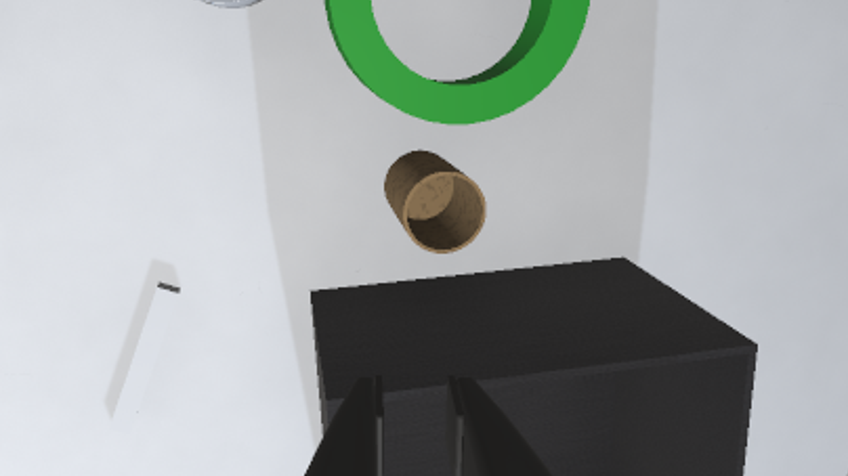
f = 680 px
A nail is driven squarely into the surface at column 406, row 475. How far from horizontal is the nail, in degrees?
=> 90°
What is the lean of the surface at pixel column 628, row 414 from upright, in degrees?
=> 0°
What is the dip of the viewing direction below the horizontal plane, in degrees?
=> 69°
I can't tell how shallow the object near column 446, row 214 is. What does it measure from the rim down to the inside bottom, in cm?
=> 4.4 centimeters
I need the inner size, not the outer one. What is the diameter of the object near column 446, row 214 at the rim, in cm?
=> 3.1 centimeters
